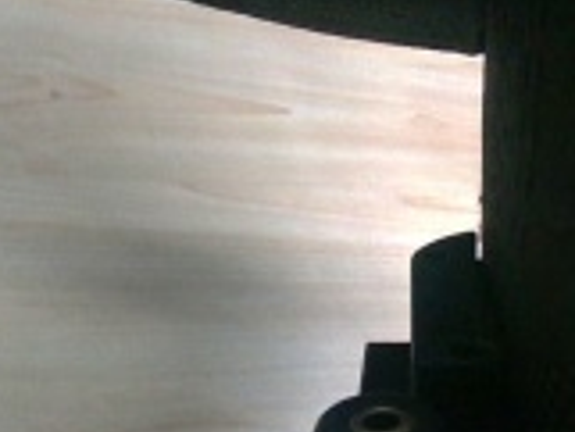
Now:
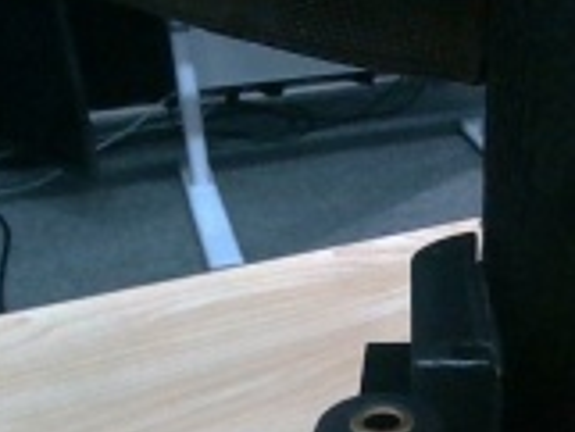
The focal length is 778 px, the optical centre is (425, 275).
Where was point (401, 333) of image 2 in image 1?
hidden
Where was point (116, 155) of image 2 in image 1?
out of view
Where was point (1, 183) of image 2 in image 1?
out of view
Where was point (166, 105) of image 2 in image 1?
out of view
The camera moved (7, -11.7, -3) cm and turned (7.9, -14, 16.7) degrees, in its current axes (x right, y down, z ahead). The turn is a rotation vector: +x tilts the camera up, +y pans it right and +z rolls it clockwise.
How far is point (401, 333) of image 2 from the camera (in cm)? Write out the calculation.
In image 1: hidden, so can't triangulate
Depth ~ 46.7 cm
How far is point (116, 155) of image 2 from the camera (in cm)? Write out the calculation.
In image 1: out of view, so can't triangulate
Depth ~ 190.4 cm
